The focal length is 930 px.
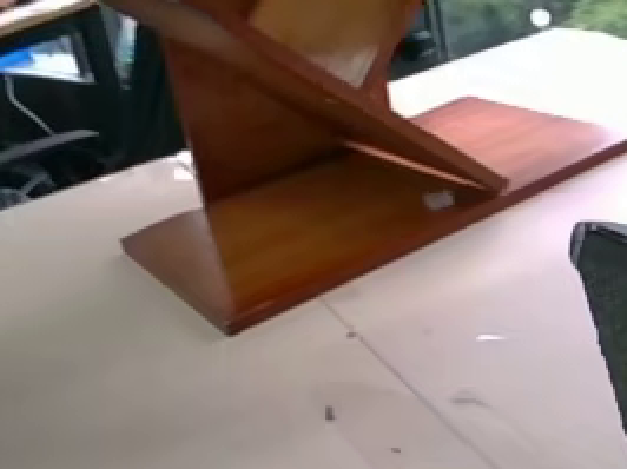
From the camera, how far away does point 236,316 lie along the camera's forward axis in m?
0.47

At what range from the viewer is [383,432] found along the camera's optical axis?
383 mm

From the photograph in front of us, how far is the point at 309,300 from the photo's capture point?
0.49 meters

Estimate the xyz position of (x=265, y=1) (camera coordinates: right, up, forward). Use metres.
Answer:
(-0.029, 0.139, 0.545)

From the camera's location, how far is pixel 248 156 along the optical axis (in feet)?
2.00

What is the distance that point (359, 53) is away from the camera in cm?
54.7

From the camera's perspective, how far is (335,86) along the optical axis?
497 mm

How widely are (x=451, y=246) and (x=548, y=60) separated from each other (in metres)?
0.33

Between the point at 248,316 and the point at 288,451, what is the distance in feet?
0.35

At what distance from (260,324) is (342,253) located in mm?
73

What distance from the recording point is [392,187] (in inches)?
22.90

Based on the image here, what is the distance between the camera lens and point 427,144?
21.22 inches

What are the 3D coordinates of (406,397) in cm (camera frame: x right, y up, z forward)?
(3.7, -6.6, 40.1)

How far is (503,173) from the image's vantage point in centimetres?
56.9

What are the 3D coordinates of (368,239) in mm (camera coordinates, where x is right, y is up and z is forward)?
(29, -2, 529)

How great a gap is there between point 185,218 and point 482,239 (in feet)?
0.62
